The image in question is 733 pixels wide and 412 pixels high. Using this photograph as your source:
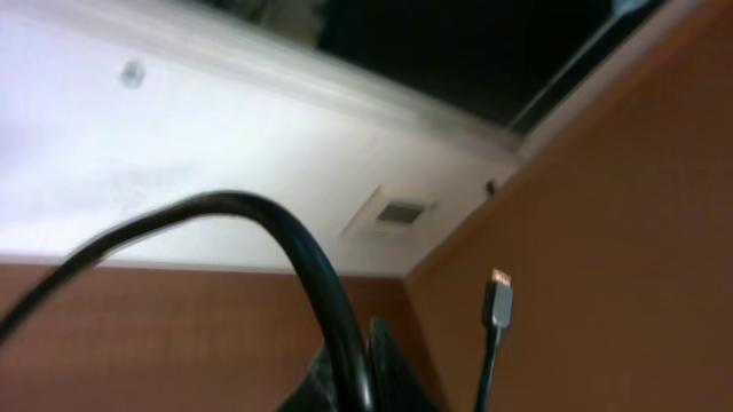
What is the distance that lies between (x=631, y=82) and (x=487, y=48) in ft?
0.76

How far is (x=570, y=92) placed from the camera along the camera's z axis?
0.61 m

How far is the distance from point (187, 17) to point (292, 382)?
1.674 ft

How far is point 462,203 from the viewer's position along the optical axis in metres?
0.68

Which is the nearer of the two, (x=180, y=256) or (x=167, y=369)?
(x=167, y=369)

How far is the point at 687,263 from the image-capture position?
45.8 cm

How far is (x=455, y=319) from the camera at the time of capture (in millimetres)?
732

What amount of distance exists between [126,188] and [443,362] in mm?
628

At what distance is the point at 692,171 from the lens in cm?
46.9

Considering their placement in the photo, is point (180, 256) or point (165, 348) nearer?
point (165, 348)

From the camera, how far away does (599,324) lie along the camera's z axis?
526 millimetres

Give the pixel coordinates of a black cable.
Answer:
(300, 246)

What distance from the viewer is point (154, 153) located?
1.377 feet

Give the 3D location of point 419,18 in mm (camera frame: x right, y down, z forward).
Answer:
(67, -222, 443)

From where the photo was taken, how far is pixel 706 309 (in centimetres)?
43.9

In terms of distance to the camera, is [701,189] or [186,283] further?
[186,283]

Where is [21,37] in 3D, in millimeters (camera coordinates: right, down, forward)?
(-278, -136, 300)

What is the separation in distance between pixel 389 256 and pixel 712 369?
0.49 meters
